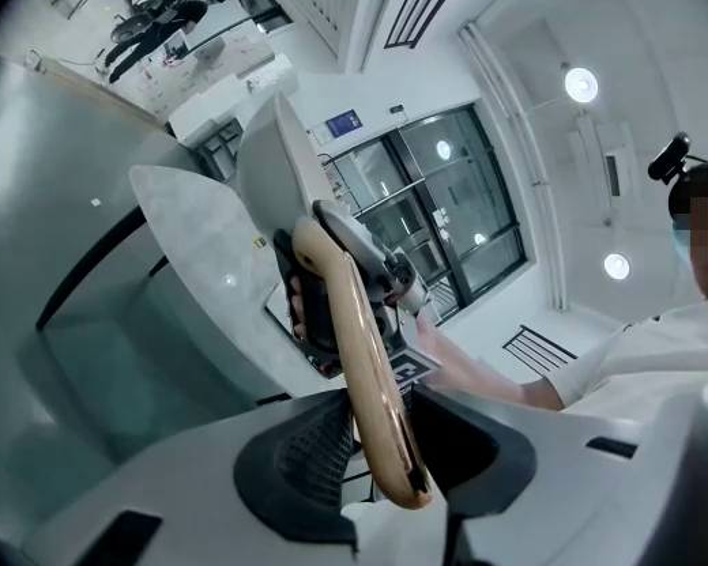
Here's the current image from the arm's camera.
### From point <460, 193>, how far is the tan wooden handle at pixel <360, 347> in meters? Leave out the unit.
4.01

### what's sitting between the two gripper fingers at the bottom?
the end of a wooden handle

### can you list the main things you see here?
there's a pan with a wooden handle, a gripper, a pale table, a person in a white top, glass doors and some round ceiling lights.

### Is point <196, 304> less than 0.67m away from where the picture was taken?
Yes

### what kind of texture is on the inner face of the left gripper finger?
a grid of small bumps or dimples

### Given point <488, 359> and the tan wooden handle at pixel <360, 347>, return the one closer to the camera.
tan wooden handle at pixel <360, 347>

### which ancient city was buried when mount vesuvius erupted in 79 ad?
pompeii was buried by that eruption, along with nearby herculaneum.

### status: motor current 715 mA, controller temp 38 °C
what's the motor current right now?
the motor current is 715 mA.

